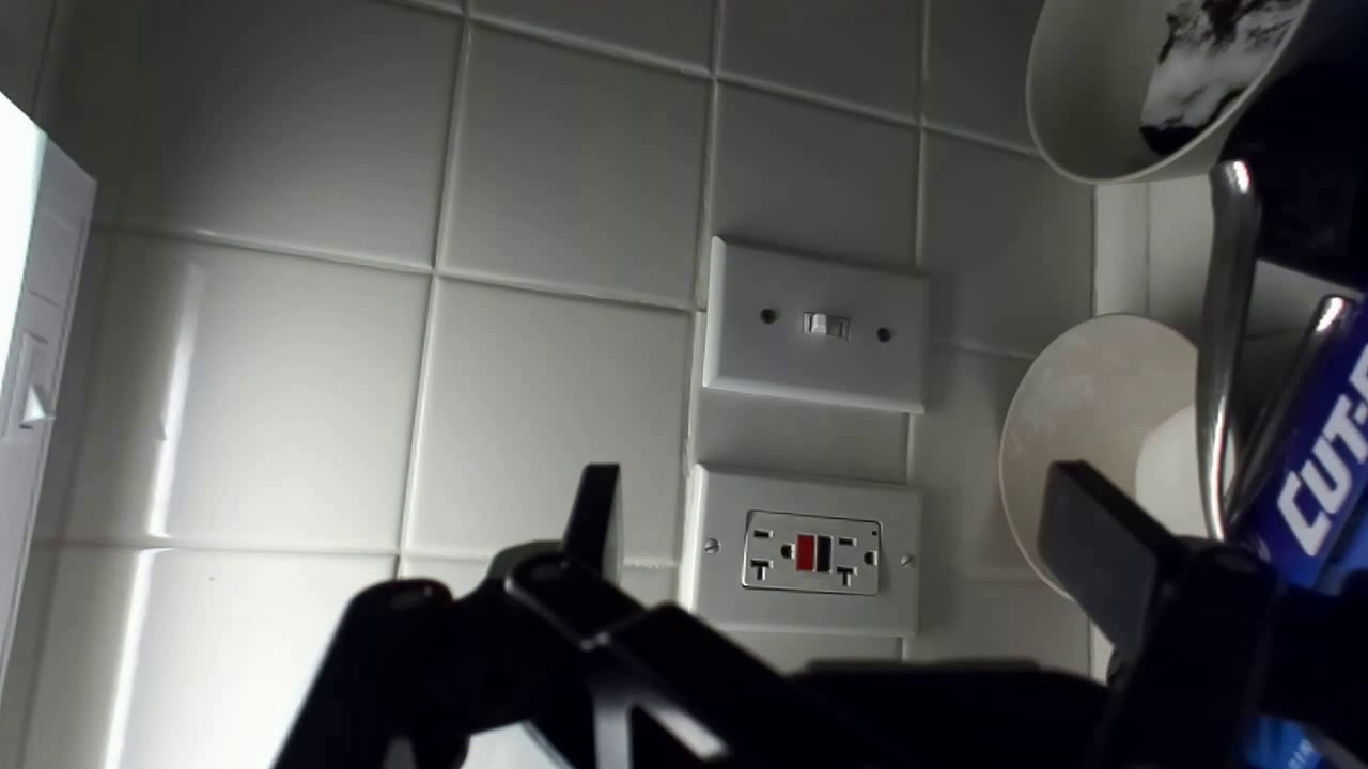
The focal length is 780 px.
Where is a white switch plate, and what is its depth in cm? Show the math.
Position in the image: (857, 370)
Edges: (808, 400), (825, 262)
Apparent span = √((825 - 808)² + (400 - 262)²) = 139 px
Actual span ≈ 6.6 cm
Distance from the camera = focal length · actual span / apparent span = 780 · 6.6 / 139 = 37.0 cm
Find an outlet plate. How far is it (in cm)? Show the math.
Position in the image: (809, 553)
Edges: (809, 591), (814, 516)
Apparent span = √((814 - 809)² + (591 - 516)²) = 75 px
Actual span ≈ 3.3 cm
Distance from the camera = focal length · actual span / apparent span = 780 · 3.3 / 75 = 34.3 cm
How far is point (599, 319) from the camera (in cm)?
33.6
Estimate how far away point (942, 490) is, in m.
0.38
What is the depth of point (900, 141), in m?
0.39
